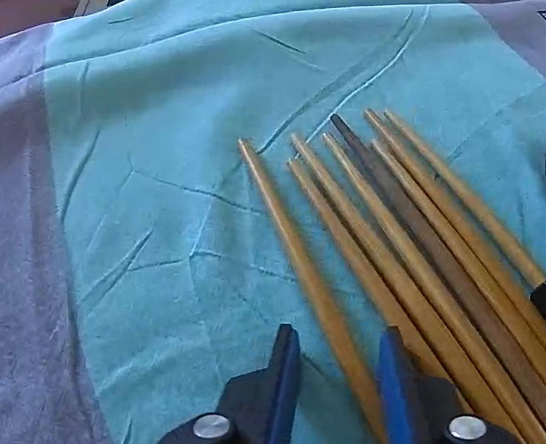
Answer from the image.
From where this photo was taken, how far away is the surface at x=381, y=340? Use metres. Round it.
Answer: 0.11 m
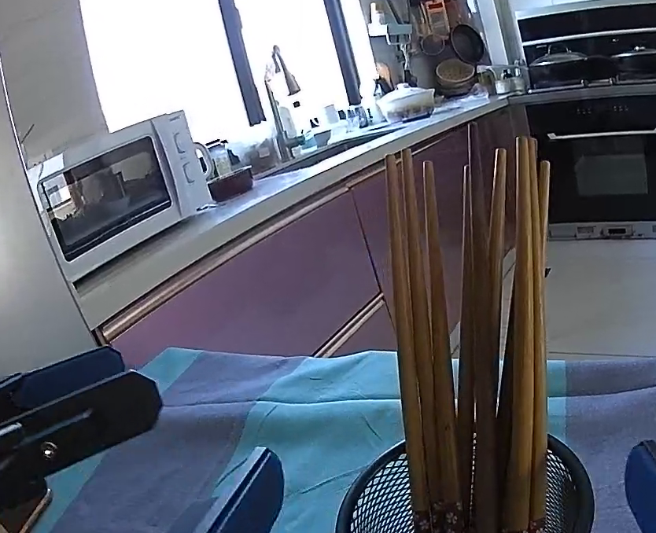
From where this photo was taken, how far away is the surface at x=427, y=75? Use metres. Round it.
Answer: 2.50 m
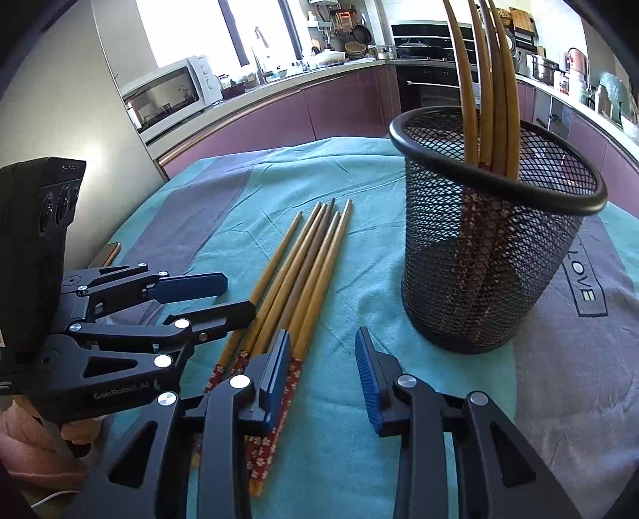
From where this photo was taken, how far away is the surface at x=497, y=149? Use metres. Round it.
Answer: 0.08 m
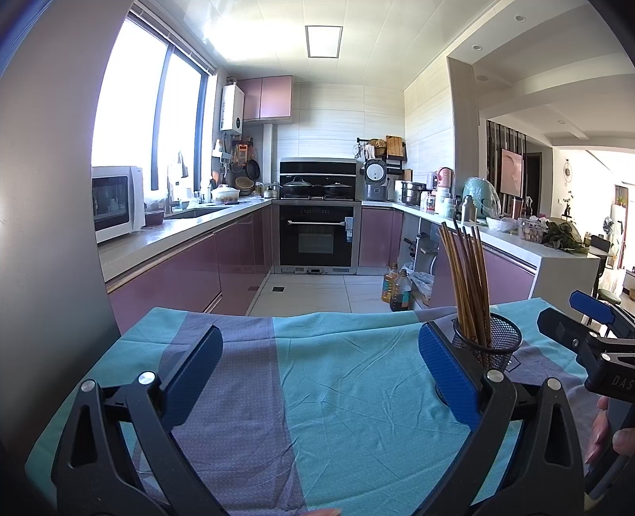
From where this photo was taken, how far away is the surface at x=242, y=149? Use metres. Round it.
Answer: 2.46 m
